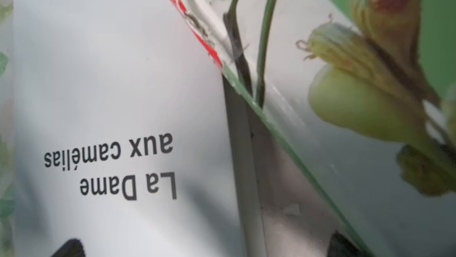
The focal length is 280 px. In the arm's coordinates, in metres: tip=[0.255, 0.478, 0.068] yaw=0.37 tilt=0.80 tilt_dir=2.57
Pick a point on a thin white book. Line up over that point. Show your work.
Thin white book: at (119, 96)
Going straight down, the gripper lands at: (225, 232)
Offset right in the picture ≈ -0.059 m
Offset up in the picture ≈ 0.055 m
Picture right, in the arm's axes = (cos(yaw), sin(yaw)) = (cos(0.37), sin(0.37)) = (0.932, 0.362)
Picture up, in the arm's axes = (-sin(yaw), cos(yaw)) = (-0.362, 0.932)
Move = offset right × picture right + offset up × picture up = -0.059 × (0.932, 0.362) + 0.055 × (-0.362, 0.932) = (-0.075, 0.030) m
Goal = tip + move = (0.255, 0.478) + (-0.075, 0.030) = (0.180, 0.508) m
Distance to move = √((-0.075)² + 0.030²) = 0.081 m
Lined up to begin with (within 0.02 m)? 0.081 ≥ 0.02, so no
